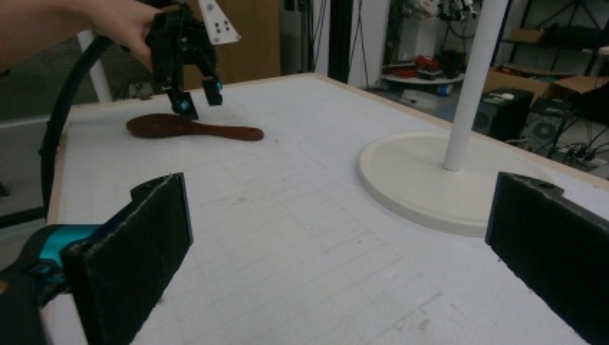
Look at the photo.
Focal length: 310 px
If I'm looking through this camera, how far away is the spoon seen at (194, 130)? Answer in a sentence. In this image, the depth of the spoon seen at (194, 130) is roughly 0.46 m.
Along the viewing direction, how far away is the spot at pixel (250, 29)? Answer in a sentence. The picture puts the spot at pixel (250, 29) at a depth of 2.04 m.
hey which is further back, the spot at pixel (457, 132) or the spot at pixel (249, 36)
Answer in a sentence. Ranking the spot at pixel (457, 132) and the spot at pixel (249, 36) by depth, the farther comes out as the spot at pixel (249, 36).
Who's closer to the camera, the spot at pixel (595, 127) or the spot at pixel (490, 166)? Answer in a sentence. Checking the spot at pixel (595, 127) against the spot at pixel (490, 166), the one with less depth is the spot at pixel (490, 166).
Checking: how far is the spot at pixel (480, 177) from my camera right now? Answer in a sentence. The spot at pixel (480, 177) is at a depth of 0.33 m.
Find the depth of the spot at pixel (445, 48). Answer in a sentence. From the lens, the spot at pixel (445, 48) is about 3.58 m away.
